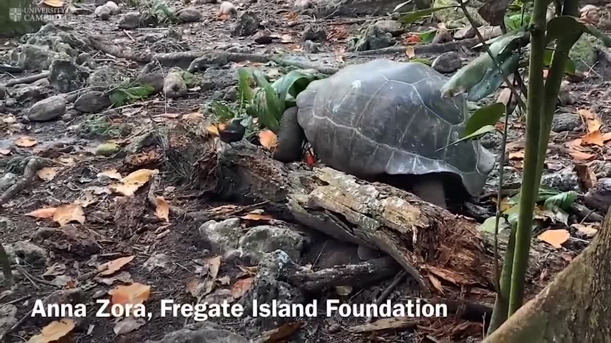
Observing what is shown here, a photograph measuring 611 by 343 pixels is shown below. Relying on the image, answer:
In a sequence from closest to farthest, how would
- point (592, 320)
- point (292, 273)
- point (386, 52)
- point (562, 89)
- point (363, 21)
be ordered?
point (592, 320) → point (292, 273) → point (562, 89) → point (386, 52) → point (363, 21)

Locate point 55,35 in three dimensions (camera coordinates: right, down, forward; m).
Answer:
(-1.83, -1.00, 4.66)

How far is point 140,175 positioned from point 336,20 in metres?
3.03

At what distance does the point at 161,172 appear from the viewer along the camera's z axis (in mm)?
2637

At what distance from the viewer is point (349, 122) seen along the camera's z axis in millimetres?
2322

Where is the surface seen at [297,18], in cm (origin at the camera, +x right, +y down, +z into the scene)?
(-7, -130, 538)

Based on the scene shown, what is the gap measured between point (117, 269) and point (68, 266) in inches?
6.8

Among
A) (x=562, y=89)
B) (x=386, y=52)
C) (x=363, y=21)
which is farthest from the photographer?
(x=363, y=21)

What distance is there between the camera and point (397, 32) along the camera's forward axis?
4570 millimetres

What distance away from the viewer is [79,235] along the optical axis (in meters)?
2.11

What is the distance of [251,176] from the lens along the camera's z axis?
2268 mm

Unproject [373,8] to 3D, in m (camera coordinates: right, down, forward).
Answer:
(0.56, -1.35, 5.24)

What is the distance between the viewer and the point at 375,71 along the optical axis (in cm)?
242

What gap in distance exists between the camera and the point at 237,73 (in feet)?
12.6

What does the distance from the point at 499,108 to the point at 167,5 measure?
17.2 ft

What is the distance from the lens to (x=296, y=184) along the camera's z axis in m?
2.10

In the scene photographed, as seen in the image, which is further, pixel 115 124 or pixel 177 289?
pixel 115 124

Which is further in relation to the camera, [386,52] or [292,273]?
[386,52]

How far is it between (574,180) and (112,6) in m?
4.92

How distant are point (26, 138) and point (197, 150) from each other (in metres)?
1.20

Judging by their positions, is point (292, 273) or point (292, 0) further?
point (292, 0)

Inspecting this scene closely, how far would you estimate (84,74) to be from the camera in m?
4.05

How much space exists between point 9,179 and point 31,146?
52 cm
